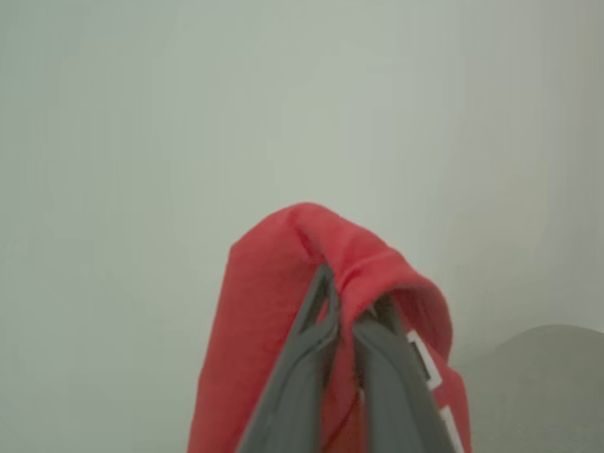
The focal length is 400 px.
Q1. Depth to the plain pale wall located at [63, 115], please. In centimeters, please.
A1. approximately 38 cm

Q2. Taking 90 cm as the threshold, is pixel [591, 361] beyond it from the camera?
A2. no

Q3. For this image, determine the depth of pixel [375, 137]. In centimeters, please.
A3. approximately 54 cm

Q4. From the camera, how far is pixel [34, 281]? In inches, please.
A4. approximately 15 in

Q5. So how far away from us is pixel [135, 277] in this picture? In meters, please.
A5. approximately 0.42 m

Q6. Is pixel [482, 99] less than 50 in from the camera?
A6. yes

